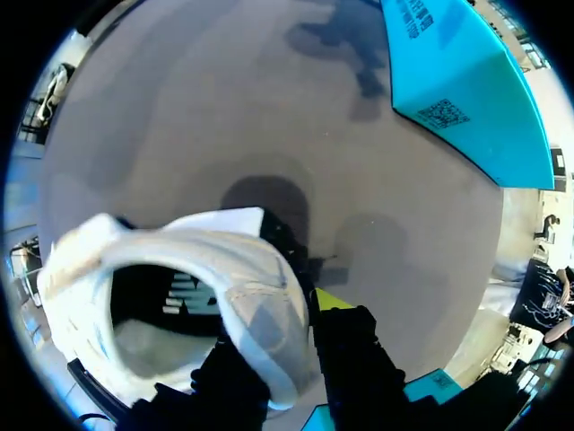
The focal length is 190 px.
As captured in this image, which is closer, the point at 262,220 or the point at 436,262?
the point at 262,220

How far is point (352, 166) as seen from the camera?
15.3 cm

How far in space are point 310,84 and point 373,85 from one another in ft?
0.226

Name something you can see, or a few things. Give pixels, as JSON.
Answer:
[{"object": "sneaker", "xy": [206, 277]}]

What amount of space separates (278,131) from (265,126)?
0.012 meters

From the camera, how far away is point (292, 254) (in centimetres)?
15.4

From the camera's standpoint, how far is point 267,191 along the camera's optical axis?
0.145m

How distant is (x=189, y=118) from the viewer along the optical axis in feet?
0.418

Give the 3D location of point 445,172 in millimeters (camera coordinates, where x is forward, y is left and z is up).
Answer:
(172, -175, 58)

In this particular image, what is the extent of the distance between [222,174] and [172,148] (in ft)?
0.185

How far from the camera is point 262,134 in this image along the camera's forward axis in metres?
0.139

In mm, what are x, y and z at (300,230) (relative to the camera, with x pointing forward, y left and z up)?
(153, -1, -8)

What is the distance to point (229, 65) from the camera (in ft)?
0.412

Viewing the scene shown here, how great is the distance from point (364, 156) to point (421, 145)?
7.9cm

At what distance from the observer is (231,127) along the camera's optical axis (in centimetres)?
13.5

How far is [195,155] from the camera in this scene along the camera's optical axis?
0.436ft

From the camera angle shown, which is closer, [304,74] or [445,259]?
[304,74]
